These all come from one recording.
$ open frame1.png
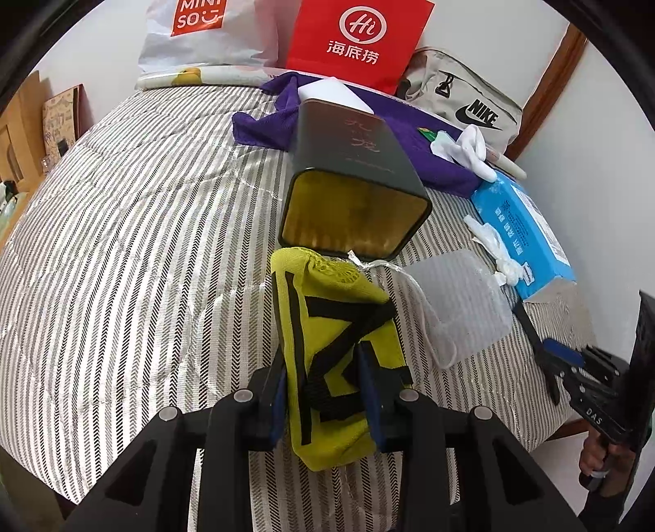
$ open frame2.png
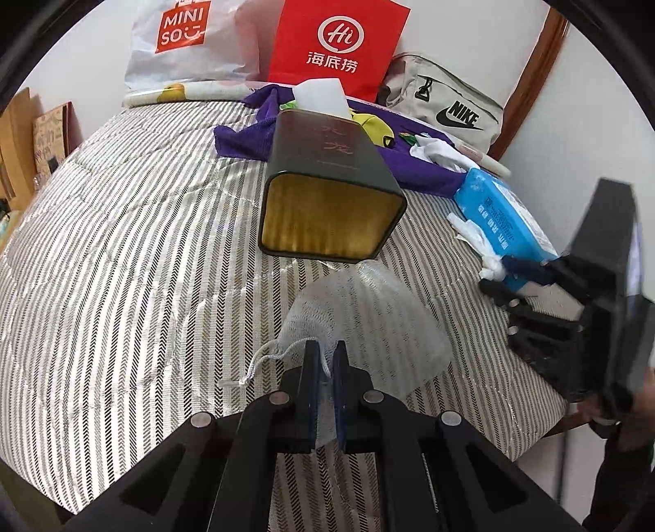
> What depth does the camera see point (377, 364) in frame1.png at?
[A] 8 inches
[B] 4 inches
B
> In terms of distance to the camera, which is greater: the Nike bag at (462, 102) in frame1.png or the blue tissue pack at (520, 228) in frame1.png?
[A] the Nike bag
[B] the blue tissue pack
A
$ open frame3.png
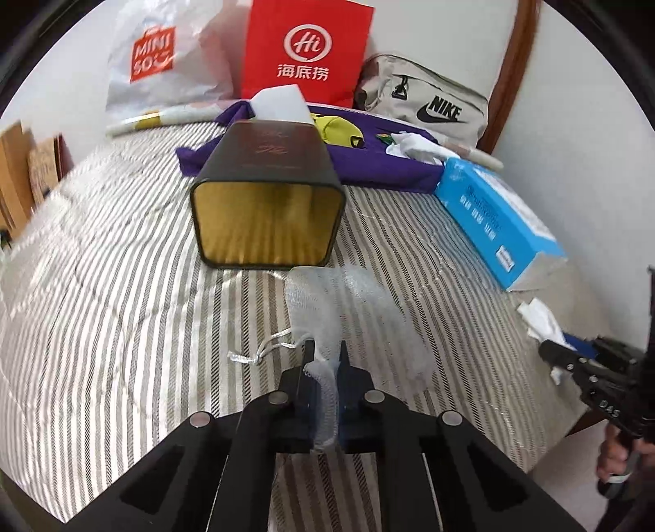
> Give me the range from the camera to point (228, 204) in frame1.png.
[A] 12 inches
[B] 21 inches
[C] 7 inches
C
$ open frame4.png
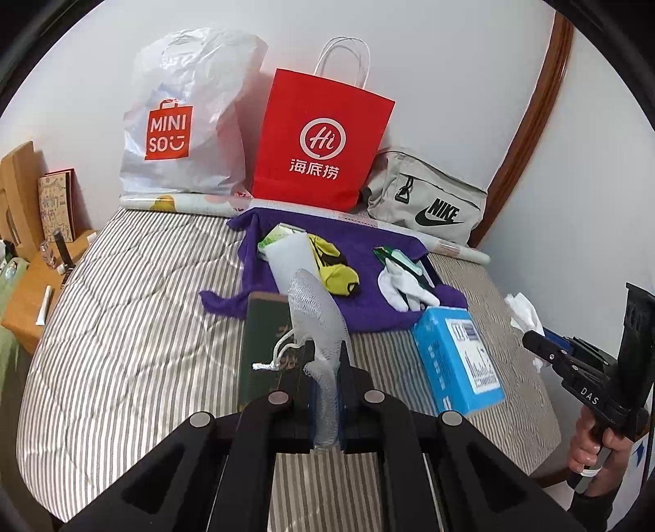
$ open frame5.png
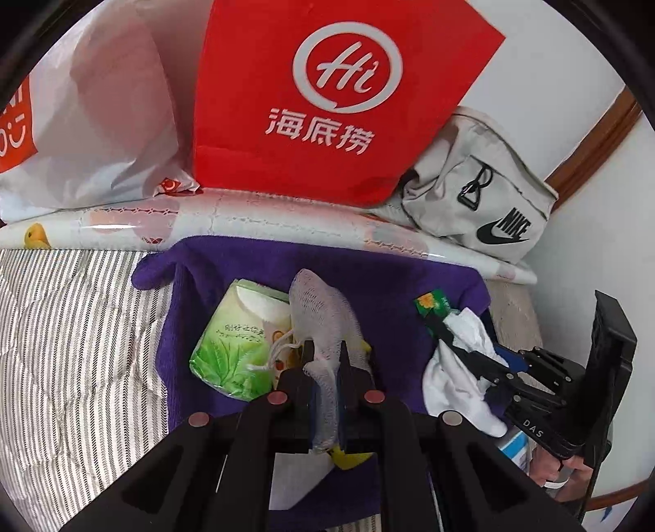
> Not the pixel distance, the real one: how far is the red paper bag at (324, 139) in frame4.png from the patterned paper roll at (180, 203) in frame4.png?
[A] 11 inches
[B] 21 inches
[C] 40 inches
A
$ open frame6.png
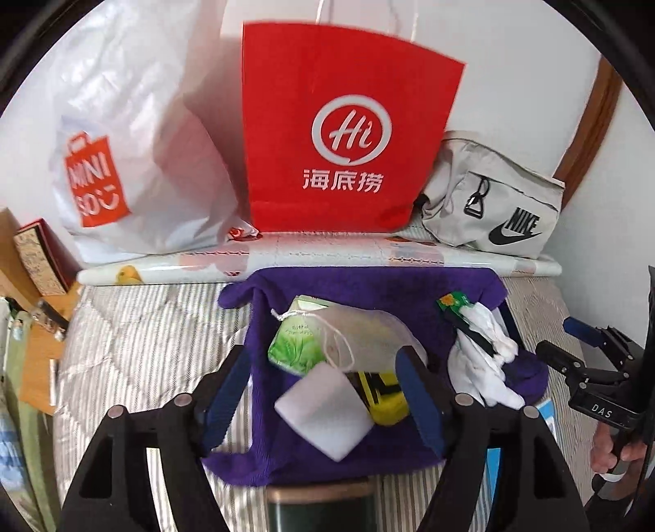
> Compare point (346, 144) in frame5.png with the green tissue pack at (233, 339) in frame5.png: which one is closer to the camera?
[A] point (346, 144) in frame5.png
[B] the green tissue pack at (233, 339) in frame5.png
B
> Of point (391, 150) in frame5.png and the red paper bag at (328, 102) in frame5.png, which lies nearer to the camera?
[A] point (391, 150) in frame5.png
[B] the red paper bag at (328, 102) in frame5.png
B
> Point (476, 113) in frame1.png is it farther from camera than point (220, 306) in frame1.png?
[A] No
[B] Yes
B
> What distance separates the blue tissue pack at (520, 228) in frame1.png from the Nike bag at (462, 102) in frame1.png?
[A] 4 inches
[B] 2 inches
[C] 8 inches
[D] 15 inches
D
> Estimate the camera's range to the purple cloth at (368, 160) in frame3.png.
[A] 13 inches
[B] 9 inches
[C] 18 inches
B
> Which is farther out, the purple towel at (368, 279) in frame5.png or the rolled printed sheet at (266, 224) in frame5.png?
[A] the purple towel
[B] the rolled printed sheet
A
